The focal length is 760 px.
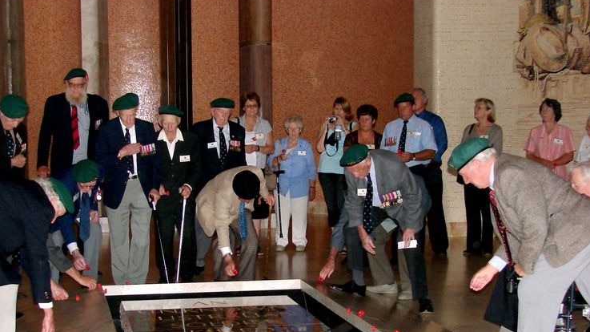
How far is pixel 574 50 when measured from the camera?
412 inches

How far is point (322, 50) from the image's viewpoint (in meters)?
12.4

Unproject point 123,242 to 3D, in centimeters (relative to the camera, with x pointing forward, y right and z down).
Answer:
(702, -160, 71)

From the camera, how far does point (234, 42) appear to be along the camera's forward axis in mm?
12024

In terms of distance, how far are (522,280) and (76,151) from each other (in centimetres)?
523

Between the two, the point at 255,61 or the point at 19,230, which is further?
the point at 255,61

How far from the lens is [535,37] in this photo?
1050 centimetres

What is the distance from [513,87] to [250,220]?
5.16 m

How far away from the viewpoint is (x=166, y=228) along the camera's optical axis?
7288mm

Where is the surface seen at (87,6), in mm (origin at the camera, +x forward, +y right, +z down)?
(11018, -3037, -2340)

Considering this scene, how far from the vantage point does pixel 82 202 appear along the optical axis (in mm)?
6658

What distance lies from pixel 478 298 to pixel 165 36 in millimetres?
6659

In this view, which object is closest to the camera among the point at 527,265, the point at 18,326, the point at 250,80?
the point at 527,265

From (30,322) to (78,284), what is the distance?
4.70 ft

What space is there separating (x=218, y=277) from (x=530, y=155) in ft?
14.0

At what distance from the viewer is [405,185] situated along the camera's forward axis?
6.35 m

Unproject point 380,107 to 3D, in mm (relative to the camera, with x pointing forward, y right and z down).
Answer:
(12568, 1423, -964)

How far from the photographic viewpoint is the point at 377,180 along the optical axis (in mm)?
6401

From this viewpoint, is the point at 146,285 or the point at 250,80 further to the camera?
the point at 250,80

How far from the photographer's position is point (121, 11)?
454 inches

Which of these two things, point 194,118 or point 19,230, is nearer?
point 19,230

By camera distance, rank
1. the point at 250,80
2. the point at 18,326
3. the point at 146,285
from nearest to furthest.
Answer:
the point at 18,326 < the point at 146,285 < the point at 250,80

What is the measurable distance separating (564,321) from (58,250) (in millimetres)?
3663
